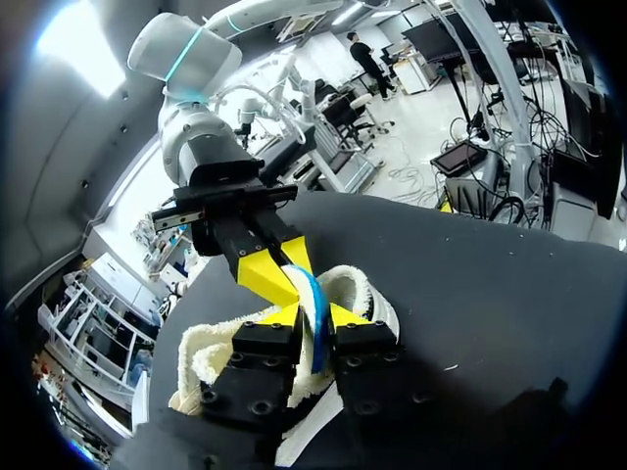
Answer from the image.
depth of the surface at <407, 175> That's 153 centimetres.
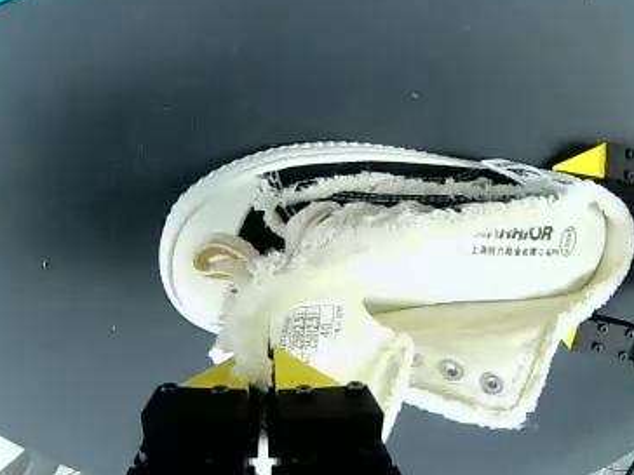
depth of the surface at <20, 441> That's 26 centimetres.
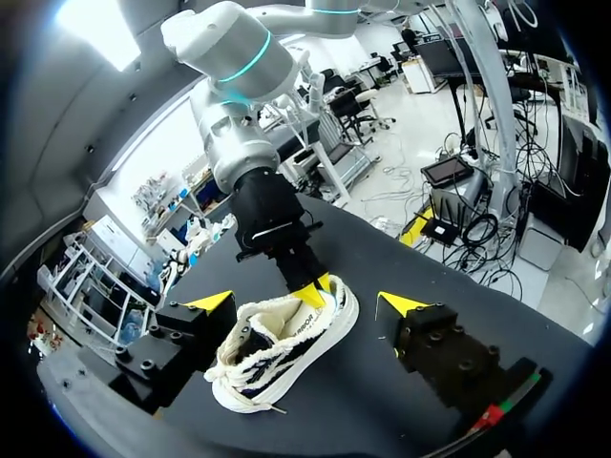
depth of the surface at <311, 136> That's 132 centimetres.
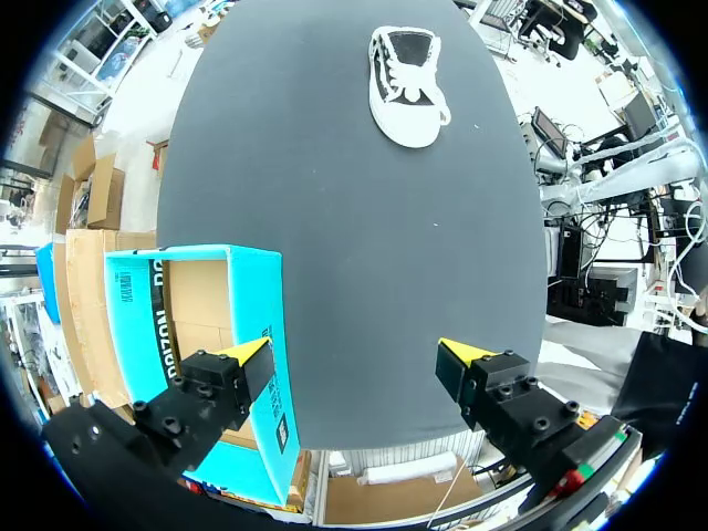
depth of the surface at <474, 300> That's 32 centimetres.
